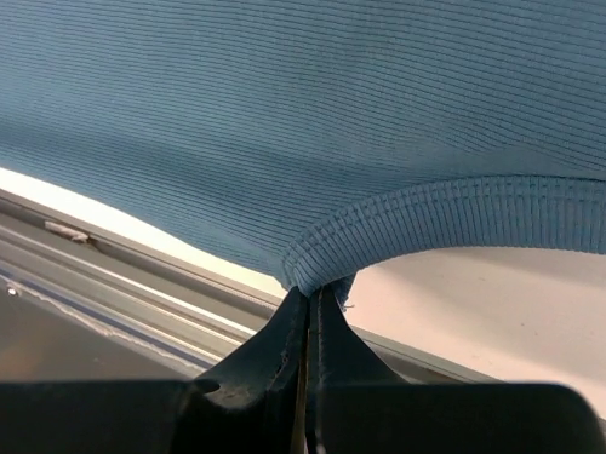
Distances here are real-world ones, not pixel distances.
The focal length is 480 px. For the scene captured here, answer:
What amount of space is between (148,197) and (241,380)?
133 millimetres

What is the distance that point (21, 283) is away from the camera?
1.186 ft

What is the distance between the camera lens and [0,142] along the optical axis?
0.224 meters

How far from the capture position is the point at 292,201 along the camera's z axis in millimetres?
157

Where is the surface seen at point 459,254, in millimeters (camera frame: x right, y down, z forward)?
(50, 9, 150)

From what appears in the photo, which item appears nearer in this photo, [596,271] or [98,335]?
[596,271]

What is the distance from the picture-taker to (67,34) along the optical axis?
172mm

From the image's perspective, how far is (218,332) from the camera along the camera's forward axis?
0.268 metres

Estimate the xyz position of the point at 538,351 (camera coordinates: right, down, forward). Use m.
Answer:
(0.083, 0.044, 0.162)

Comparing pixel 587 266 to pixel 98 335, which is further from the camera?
pixel 98 335

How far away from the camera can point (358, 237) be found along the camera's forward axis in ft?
0.471

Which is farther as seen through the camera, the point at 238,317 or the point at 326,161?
the point at 238,317

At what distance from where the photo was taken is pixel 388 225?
141mm

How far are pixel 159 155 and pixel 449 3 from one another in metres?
0.116

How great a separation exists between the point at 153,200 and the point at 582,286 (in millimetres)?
155

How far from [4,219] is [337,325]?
0.942ft

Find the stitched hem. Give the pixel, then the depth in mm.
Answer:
(473, 214), 131 mm

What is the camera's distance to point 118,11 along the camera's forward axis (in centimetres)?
15.7
